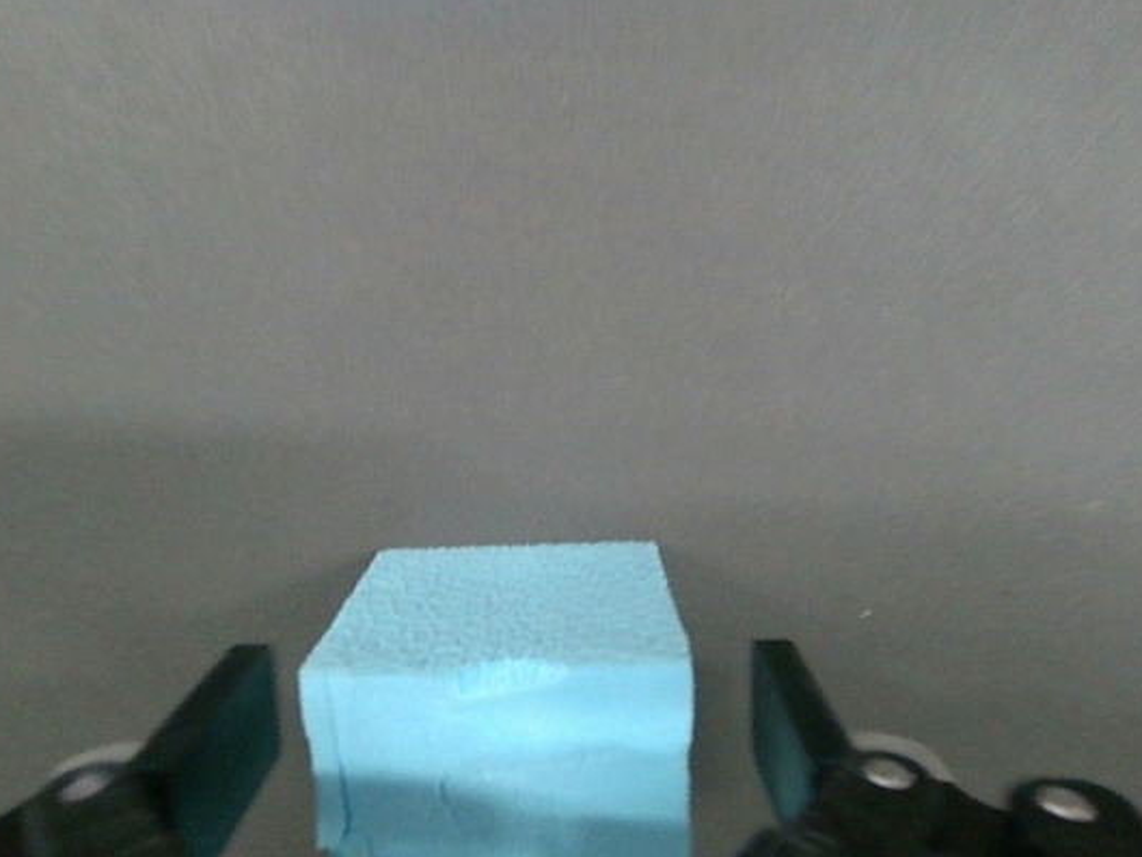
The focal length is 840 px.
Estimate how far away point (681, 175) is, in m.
0.161
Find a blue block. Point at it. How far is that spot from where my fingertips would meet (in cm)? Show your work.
Where the fingertips would meet: at (517, 699), depth ≈ 16.4 cm
Blue block: at (499, 691), depth ≈ 12.1 cm
Forward = object depth − fingertip depth = 12.1 − 16.4 = -4.3 cm
Right of the fingertips ≈ 0.0 cm
Down from the fingertips ≈ -1.7 cm
Total distance = √(forward² + right² + down²) = √((-4.3)² + 0.0² + (-1.7)²) = 4.6 cm
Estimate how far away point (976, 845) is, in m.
0.100
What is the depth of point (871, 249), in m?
0.162
